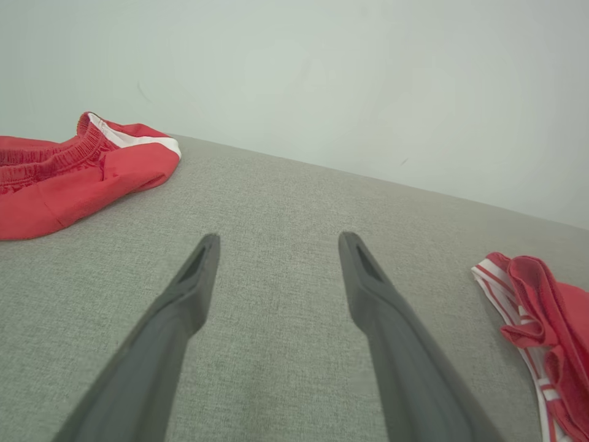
[INFO] sensor-to-point at (513, 131) distance: 64.2 cm
[INFO] front-most of the point at (254, 45), the point at (237, 383): the point at (237, 383)
[INFO] the point at (172, 177) vs the point at (67, 244) closest: the point at (67, 244)
